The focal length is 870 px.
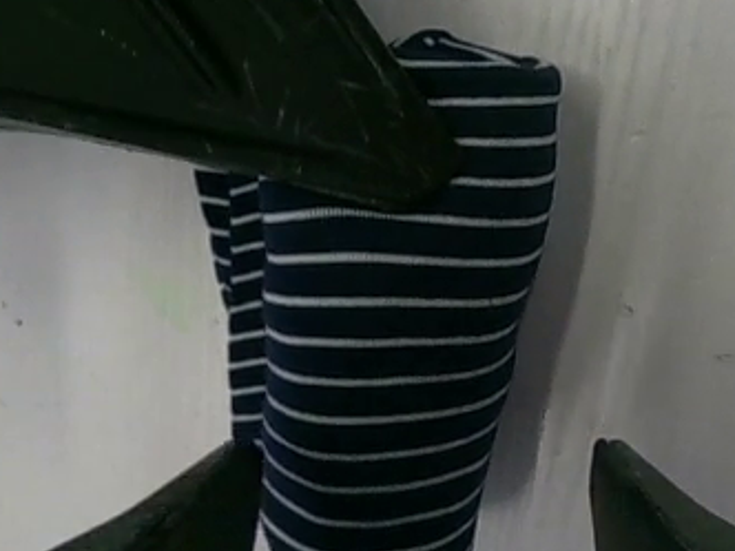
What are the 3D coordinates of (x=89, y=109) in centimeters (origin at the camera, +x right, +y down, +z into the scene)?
(-4.0, -2.4, 13.1)

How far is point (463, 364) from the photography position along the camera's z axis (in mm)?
150

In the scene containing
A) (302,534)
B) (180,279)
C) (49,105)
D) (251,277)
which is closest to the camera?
(49,105)

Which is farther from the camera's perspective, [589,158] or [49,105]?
[589,158]

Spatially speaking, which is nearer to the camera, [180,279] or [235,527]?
[235,527]

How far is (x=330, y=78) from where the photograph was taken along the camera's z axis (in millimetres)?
137

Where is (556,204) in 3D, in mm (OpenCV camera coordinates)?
(38, -14, 168)

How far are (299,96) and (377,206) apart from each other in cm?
2.1

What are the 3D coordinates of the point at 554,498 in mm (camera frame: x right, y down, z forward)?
(40, 48, 181)

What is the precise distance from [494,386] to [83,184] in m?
0.120

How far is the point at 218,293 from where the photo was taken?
0.209 m

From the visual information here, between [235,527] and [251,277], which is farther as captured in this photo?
[251,277]

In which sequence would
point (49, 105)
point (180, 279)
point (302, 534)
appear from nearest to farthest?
point (49, 105) < point (302, 534) < point (180, 279)

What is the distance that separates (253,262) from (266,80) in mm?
50

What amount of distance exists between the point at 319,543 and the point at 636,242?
0.269 ft

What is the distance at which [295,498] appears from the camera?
0.155 metres

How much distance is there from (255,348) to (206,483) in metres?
0.060

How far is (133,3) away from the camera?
0.130 m

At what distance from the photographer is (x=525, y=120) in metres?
0.144

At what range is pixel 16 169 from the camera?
0.229m

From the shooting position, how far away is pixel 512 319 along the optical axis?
6.04 inches

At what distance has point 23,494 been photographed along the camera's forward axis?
0.253 meters
